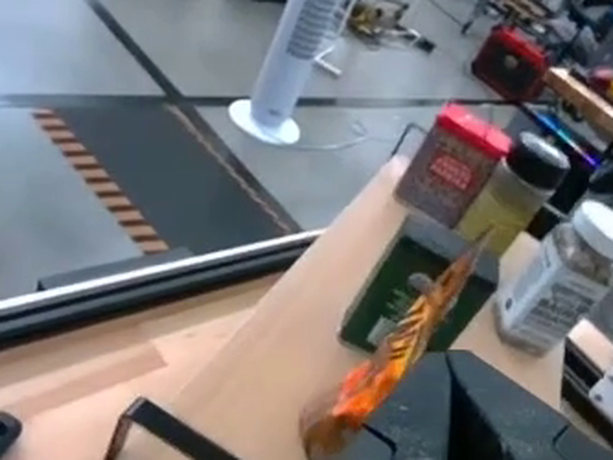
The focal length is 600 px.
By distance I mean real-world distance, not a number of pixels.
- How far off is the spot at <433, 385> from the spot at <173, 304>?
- 0.45 m
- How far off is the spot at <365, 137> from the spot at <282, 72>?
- 0.67 m
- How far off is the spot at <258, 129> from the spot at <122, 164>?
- 0.76 m
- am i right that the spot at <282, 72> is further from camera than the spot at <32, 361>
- yes
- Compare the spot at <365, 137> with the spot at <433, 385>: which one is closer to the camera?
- the spot at <433, 385>
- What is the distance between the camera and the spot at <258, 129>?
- 2.64 m
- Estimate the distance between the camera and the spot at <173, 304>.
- 0.52 m
